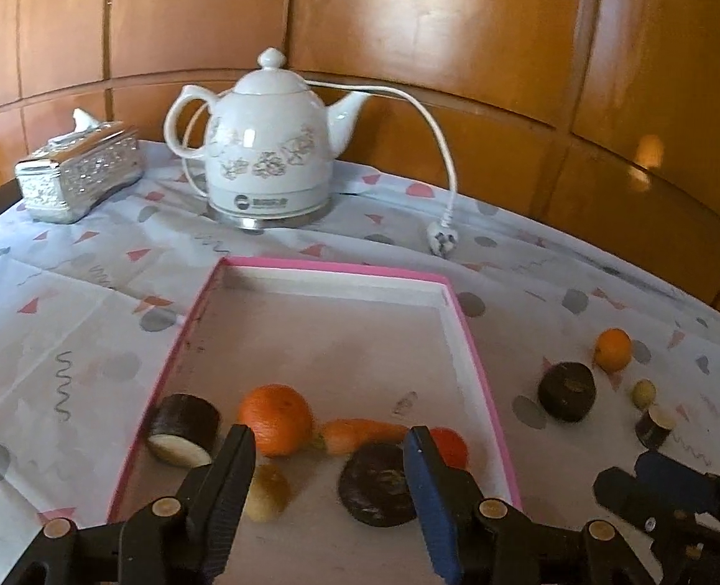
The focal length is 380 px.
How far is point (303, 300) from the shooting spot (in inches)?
11.98

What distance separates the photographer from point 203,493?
0.073 metres

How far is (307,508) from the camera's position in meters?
0.167

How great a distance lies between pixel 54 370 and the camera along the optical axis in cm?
20.8

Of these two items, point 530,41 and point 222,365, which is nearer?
point 222,365

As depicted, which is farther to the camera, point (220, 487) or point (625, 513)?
point (625, 513)

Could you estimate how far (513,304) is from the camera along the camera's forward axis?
1.128 ft

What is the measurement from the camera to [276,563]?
0.140 metres

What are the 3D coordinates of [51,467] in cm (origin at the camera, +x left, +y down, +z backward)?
(17.7, 9.7, -14.9)

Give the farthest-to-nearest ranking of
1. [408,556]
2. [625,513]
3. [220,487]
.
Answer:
[408,556] → [625,513] → [220,487]

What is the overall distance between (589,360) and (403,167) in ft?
1.142

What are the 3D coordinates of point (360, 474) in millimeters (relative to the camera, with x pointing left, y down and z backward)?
(-1, 85, -166)

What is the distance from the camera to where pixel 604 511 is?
0.596 feet

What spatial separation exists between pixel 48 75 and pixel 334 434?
0.950m

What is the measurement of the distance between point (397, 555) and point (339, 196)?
1.431ft

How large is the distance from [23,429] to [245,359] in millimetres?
166

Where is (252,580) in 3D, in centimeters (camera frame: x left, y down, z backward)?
(4.6, 12.9, -13.1)

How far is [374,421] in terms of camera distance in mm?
202

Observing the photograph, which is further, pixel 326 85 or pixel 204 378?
pixel 326 85

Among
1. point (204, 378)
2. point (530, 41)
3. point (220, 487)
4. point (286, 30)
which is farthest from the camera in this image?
point (286, 30)

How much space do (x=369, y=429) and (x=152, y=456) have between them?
116 mm

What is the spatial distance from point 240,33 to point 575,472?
2.121 ft

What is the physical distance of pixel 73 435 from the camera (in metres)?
0.171
